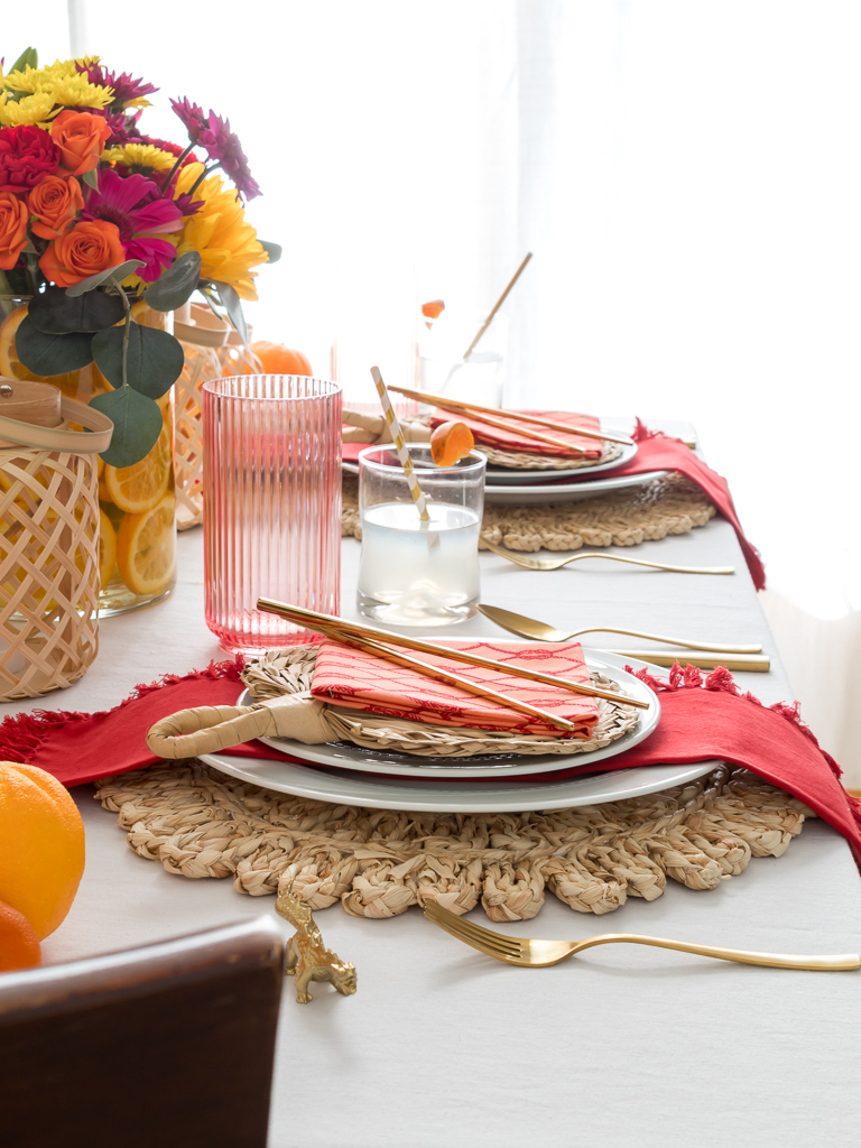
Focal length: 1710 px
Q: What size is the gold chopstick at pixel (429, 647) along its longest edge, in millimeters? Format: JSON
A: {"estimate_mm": 223}
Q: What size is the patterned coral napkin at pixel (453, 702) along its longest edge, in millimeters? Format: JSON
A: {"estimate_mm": 151}
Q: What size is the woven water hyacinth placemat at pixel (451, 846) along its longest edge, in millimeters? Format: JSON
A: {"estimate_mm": 337}
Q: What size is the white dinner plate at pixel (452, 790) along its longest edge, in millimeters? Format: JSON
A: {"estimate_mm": 261}
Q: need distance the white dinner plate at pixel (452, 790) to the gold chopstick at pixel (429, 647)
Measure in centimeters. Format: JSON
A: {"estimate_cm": 10.5}
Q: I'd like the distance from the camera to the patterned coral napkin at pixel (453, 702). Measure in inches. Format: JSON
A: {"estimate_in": 35.9}
